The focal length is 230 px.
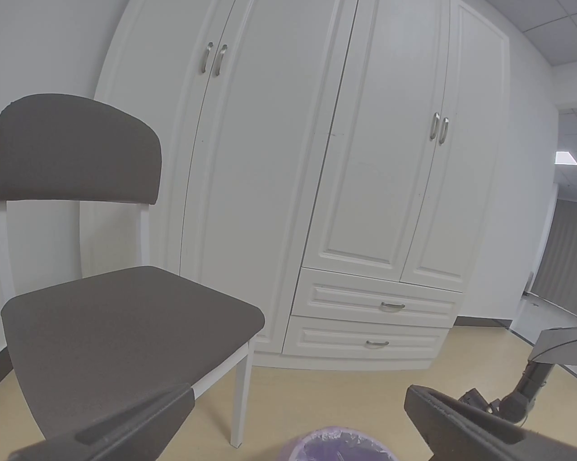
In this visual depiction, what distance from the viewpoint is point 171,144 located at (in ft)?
2.21

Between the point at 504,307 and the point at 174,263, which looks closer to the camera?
the point at 174,263

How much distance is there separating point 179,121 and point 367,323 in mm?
967

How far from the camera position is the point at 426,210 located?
2.641ft

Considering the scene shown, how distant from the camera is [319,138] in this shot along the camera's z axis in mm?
725

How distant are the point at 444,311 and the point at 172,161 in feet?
3.98

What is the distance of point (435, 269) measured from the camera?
84.9cm

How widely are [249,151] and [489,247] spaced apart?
6.230ft

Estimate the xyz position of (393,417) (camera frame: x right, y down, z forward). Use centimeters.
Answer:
(38.6, 66.6, 63.0)

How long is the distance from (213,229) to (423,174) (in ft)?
2.47

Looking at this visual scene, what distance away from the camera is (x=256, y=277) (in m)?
0.77

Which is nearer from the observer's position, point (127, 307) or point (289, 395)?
point (127, 307)

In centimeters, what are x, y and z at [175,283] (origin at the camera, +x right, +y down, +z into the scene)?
(-24.7, 10.7, 47.3)

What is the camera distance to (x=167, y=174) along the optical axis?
0.69 metres

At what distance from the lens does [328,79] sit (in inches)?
27.50

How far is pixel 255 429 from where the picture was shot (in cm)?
53.2

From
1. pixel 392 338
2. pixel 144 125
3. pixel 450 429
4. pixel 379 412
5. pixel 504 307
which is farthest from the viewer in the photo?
pixel 504 307

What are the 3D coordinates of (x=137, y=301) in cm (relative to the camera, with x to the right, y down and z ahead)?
(-26.9, 11.6, 35.7)

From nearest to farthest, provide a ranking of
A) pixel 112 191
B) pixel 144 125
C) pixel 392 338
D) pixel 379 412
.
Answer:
pixel 112 191, pixel 144 125, pixel 379 412, pixel 392 338

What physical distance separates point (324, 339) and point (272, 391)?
0.28 m

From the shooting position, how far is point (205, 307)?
1.302 feet

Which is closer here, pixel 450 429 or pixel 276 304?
pixel 450 429

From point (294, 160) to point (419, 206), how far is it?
1.584 feet
